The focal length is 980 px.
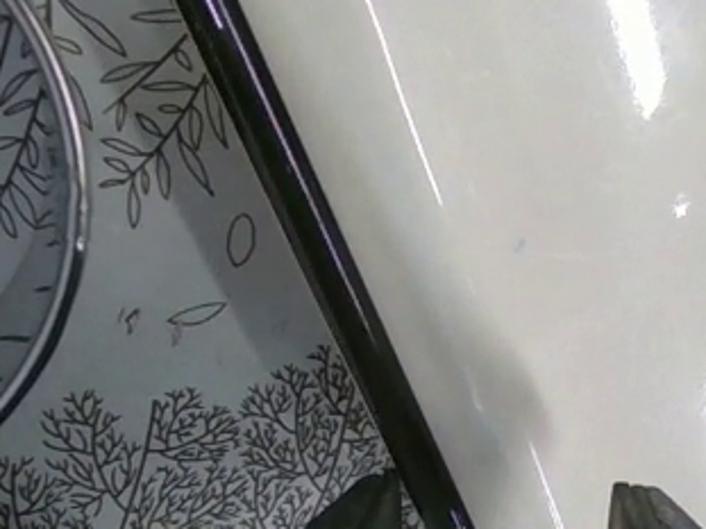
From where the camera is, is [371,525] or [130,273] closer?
[371,525]

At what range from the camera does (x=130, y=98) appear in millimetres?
134

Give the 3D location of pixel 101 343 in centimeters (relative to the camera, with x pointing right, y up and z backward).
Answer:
(-3.4, -1.1, -14.2)

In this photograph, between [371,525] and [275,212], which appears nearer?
[371,525]

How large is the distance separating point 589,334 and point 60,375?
0.273 feet

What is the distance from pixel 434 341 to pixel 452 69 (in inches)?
1.65

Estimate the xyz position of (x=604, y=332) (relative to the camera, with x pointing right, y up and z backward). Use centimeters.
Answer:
(4.4, -1.2, -16.5)

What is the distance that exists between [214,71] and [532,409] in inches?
2.95

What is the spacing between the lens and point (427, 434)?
0.16 m

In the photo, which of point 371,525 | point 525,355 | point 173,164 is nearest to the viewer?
point 371,525

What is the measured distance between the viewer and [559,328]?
0.16 meters

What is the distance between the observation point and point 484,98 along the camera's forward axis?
0.481 feet

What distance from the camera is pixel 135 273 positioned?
0.460 feet

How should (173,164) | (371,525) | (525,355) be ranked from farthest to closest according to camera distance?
(525,355) → (173,164) → (371,525)

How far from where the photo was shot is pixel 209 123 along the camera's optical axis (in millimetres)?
137

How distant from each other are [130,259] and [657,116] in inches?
3.29

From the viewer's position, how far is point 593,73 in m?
0.15

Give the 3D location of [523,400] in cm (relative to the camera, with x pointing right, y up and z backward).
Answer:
(2.9, -2.3, -16.4)

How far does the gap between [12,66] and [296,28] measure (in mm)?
35

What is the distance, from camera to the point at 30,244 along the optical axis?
136 millimetres

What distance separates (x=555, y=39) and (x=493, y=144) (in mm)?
18

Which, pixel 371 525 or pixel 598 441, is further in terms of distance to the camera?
pixel 598 441

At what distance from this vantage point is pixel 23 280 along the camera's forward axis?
13.7 centimetres
